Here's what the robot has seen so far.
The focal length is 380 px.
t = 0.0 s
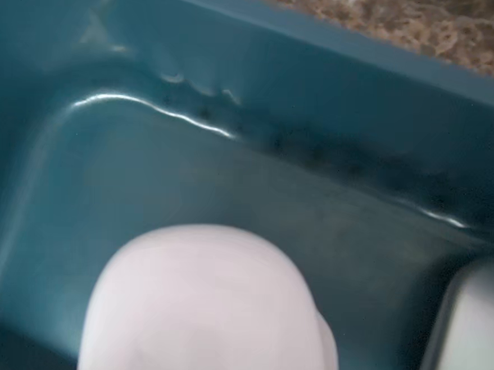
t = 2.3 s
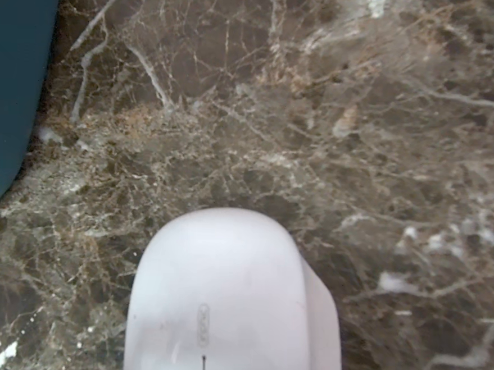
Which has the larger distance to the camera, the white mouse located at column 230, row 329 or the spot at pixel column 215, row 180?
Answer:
The spot at pixel column 215, row 180.
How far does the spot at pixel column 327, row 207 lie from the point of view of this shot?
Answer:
5.6 in.
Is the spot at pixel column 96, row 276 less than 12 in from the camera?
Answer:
Yes.
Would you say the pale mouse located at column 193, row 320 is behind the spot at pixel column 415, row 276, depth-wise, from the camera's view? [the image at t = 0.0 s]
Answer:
No.
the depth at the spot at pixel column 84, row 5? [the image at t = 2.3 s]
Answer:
7.0 in.
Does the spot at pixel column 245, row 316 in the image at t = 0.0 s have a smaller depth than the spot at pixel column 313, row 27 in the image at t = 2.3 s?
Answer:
Yes.
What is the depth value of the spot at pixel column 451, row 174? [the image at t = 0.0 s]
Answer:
5.2 in.
